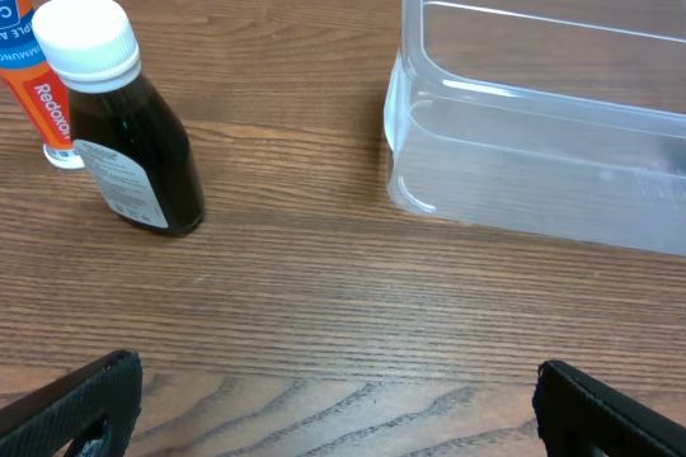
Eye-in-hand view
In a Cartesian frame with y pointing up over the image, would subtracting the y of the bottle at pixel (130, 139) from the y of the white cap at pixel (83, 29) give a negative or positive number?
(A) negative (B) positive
B
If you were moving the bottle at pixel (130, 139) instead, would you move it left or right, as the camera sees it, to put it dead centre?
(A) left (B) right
B
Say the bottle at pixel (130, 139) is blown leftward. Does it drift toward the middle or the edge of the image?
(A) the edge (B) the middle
A
